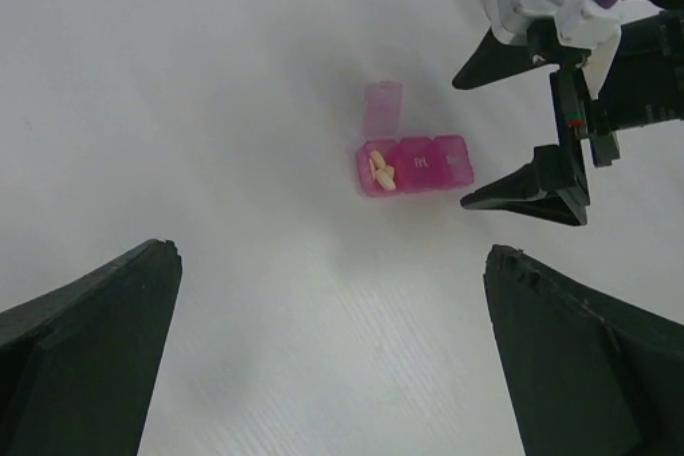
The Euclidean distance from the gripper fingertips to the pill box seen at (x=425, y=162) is 24.2cm.
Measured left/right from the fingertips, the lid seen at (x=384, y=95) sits 3.4cm to the right.
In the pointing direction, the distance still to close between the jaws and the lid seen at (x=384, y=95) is 19.9cm.
